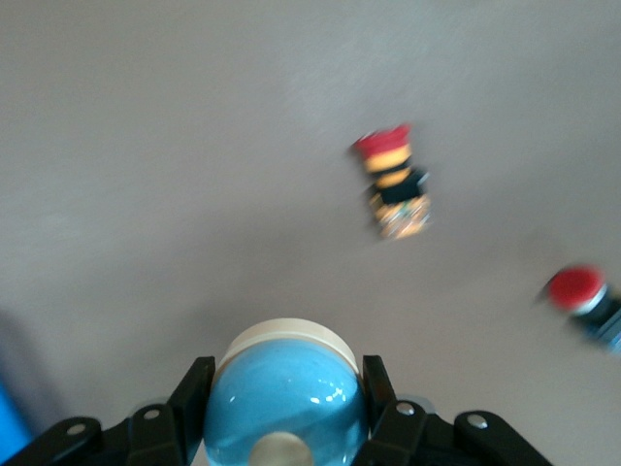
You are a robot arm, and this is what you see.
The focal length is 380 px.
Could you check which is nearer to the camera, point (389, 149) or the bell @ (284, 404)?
bell @ (284, 404)

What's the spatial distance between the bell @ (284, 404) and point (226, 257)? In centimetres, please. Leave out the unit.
19.6

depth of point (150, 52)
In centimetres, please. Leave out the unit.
27.1

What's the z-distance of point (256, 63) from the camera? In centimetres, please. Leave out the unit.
27.5

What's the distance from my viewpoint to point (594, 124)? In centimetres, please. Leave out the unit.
29.3

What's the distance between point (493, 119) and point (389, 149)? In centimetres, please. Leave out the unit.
9.6

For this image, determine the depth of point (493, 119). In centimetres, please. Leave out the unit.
28.9

